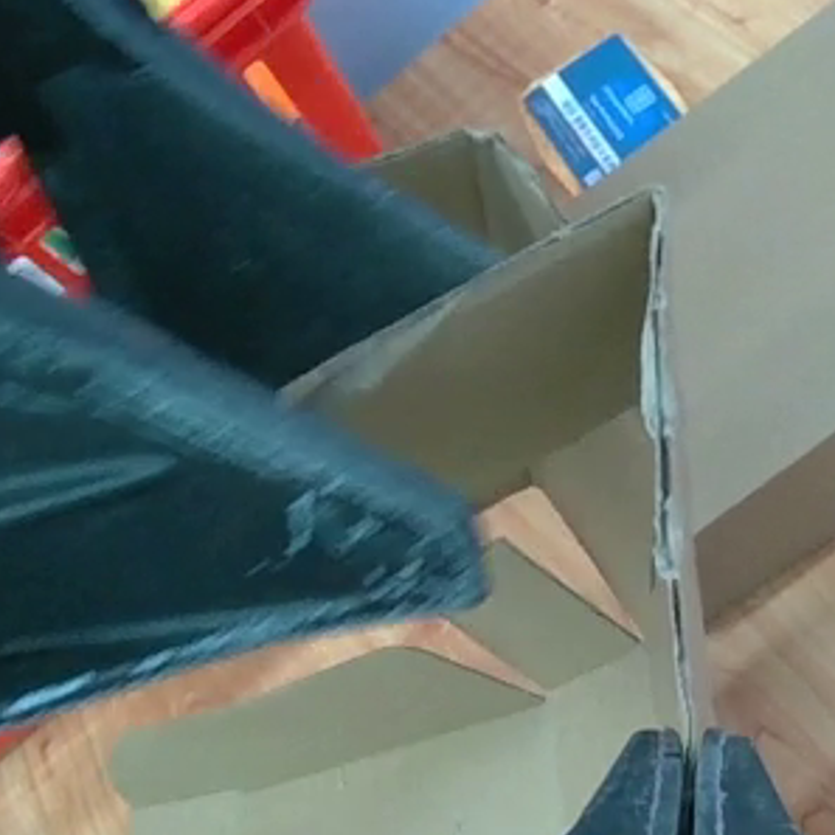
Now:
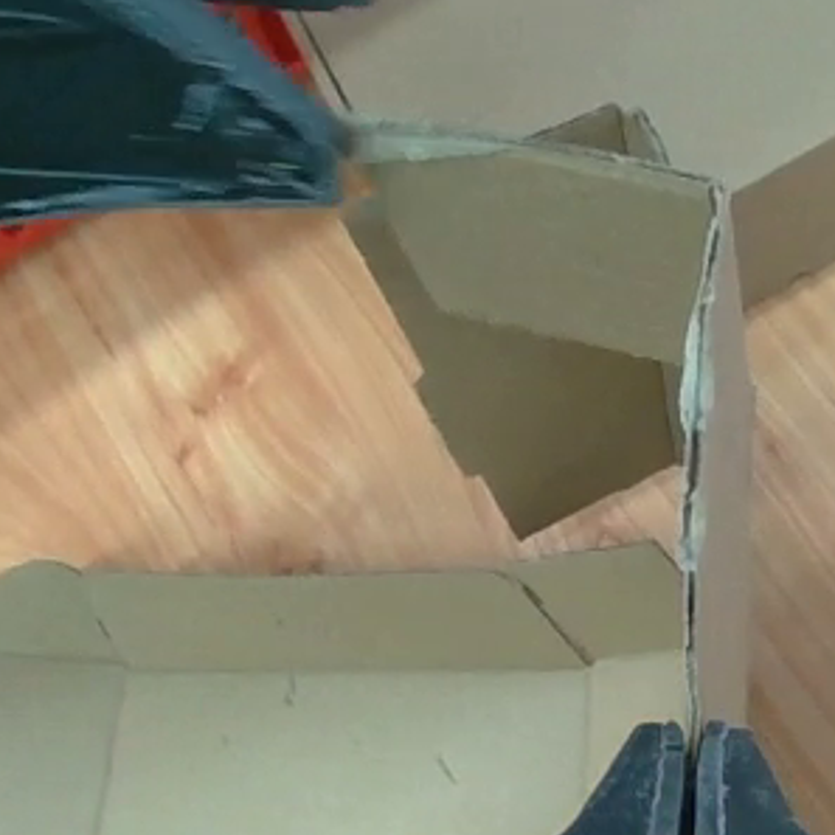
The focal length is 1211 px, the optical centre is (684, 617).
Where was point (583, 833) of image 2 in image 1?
on the gripper
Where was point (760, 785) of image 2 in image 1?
on the gripper
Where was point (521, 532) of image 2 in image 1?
hidden
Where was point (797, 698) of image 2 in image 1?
out of view
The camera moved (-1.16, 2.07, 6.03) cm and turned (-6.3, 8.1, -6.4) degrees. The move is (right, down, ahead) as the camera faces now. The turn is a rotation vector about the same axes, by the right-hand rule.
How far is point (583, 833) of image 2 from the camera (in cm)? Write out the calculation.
Same point in image 1: it moves with the camera, so can't triangulate
Depth by eye: about 10.7 cm
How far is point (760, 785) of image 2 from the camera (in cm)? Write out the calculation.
Same point in image 1: it moves with the camera, so can't triangulate
Depth by eye: about 12.3 cm
